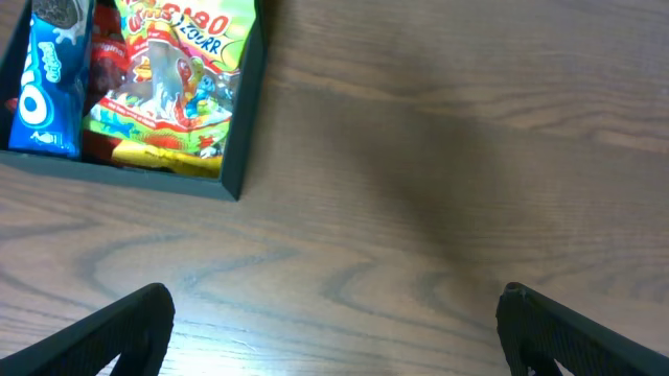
Image vertical correction to aim the jaws at the Oreo packet at x=54, y=78 - Up
fingertip plane to the Oreo packet at x=54, y=78 - 8 in
the Oreo packet at x=54, y=78 lateral side relative to the gripper - Left
